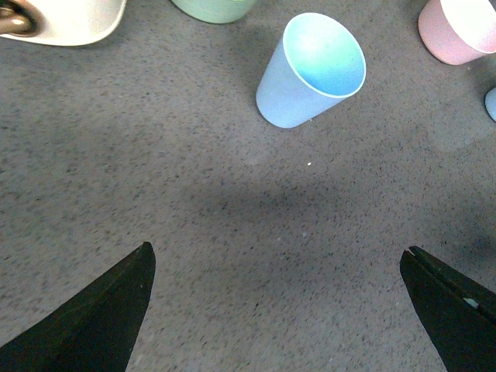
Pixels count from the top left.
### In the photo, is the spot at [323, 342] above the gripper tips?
no

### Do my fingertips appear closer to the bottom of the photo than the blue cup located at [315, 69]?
yes

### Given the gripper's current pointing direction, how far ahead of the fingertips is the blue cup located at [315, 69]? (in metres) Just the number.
0.233

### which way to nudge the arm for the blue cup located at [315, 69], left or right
right

